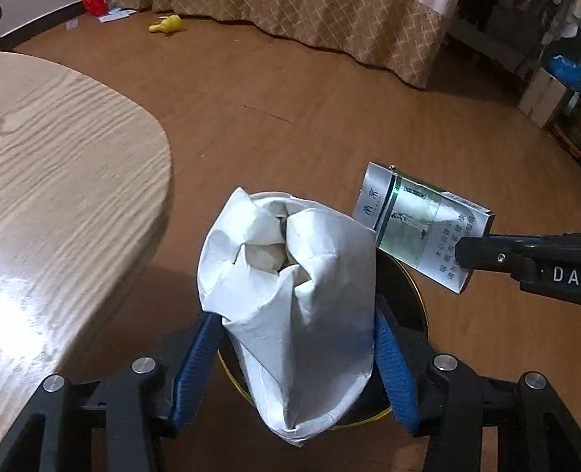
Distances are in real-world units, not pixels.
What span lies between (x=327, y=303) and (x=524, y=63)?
312.3cm

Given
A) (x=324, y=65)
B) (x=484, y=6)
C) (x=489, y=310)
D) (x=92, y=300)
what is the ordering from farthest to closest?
(x=484, y=6)
(x=324, y=65)
(x=489, y=310)
(x=92, y=300)

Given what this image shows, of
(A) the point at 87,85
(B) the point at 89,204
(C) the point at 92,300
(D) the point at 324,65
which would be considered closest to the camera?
(C) the point at 92,300

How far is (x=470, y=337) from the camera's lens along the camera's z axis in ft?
2.088

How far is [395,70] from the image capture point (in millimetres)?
1391

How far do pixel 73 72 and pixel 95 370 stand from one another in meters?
0.480

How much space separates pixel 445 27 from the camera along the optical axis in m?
1.127

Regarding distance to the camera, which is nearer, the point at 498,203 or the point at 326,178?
the point at 326,178

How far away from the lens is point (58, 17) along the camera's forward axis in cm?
126.1

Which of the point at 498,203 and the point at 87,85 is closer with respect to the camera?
the point at 87,85

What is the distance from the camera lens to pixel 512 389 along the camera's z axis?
0.064 m

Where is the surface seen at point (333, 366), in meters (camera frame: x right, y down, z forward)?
(0.014, 0.044, 0.101)

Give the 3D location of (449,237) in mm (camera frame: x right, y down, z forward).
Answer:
(98, 1, 180)

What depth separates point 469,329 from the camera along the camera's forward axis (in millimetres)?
647

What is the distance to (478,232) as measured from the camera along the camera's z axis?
0.555 ft

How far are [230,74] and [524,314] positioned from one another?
1.284 metres

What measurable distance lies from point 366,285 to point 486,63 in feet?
10.131

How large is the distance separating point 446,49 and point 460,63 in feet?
0.842

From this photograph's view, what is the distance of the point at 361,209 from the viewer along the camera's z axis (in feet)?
0.704

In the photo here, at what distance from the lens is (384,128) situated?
3.518 ft

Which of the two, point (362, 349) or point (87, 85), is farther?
point (87, 85)

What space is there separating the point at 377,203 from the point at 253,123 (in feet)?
2.664

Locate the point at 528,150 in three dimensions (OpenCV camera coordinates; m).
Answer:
(1.304, -0.448, 1.352)
